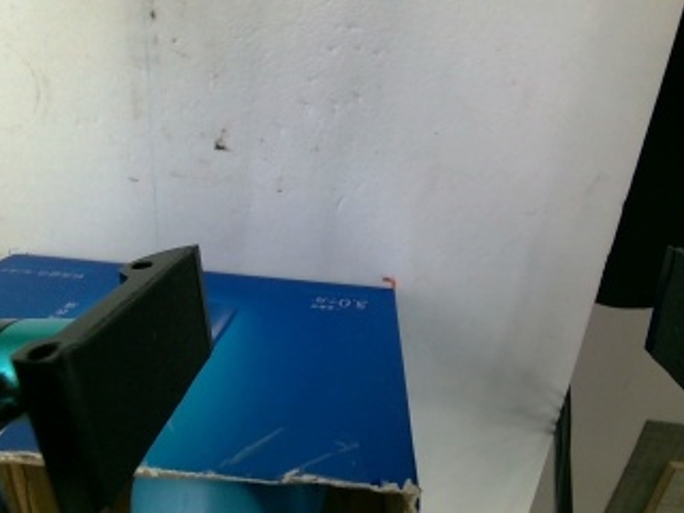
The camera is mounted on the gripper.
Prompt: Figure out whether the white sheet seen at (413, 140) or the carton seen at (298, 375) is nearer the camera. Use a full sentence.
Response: Between the white sheet seen at (413, 140) and the carton seen at (298, 375), the nearer to the camera turns out to be the carton.

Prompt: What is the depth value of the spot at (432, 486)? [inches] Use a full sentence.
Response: In this image, the depth of the spot at (432, 486) is roughly 14.5 in.

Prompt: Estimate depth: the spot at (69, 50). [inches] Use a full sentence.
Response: Looking through the camera, the spot at (69, 50) is about 10.5 in away.

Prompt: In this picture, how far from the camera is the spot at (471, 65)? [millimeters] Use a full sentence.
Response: The spot at (471, 65) appears at a camera distance of 258 mm.

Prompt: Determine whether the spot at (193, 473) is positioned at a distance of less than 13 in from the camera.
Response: Yes.

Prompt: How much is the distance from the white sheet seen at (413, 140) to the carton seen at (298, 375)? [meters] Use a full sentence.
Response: The 3D distance between the white sheet seen at (413, 140) and the carton seen at (298, 375) comes to 0.151 m.

